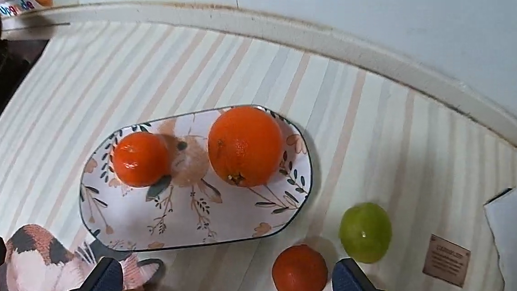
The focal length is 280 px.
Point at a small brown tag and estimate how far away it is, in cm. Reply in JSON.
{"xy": [447, 260], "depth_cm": 25.8}
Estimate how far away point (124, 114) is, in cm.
38.8
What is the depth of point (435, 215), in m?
0.279
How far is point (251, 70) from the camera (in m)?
0.382
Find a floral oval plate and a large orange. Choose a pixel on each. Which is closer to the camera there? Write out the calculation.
Floral oval plate: at (192, 225), depth ~ 30.9 cm
Large orange: at (245, 145), depth ~ 25.5 cm
Depths: 25.5 < 30.9
Closer to the camera: large orange
